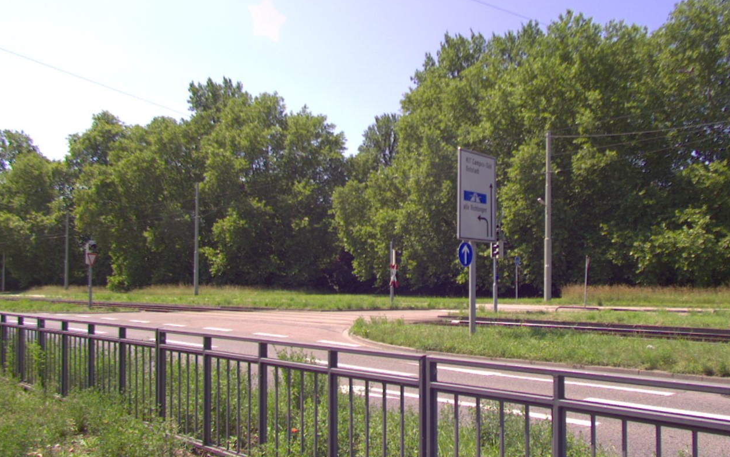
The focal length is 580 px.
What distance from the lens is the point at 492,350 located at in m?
12.1

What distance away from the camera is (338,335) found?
17.4 metres

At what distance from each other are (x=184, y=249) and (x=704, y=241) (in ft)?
170

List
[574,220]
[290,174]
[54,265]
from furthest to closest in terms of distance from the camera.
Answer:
[54,265]
[290,174]
[574,220]

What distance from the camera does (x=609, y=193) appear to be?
42179mm

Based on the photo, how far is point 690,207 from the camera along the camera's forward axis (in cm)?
3872

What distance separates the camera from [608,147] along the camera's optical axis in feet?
139

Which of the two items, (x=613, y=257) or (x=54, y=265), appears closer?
(x=613, y=257)

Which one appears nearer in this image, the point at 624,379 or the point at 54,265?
the point at 624,379

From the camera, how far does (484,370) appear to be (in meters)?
10.7

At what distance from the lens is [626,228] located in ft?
132

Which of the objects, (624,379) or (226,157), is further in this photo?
(226,157)

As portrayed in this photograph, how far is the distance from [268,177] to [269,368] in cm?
5812

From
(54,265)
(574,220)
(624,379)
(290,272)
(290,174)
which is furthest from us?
(54,265)

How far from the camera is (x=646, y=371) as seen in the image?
9.68 metres

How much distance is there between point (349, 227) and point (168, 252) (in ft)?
78.8

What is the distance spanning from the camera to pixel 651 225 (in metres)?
40.4

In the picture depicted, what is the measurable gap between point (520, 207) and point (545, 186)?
2.32 meters

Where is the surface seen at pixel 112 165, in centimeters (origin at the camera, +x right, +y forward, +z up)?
(-3160, 7474, 758)

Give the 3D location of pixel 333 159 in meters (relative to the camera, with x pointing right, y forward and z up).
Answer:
(-3.84, 71.89, 8.16)

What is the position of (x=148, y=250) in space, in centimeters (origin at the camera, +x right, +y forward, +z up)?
(-2498, 6798, -255)

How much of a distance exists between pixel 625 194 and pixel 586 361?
3434cm

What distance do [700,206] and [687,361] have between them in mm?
34300
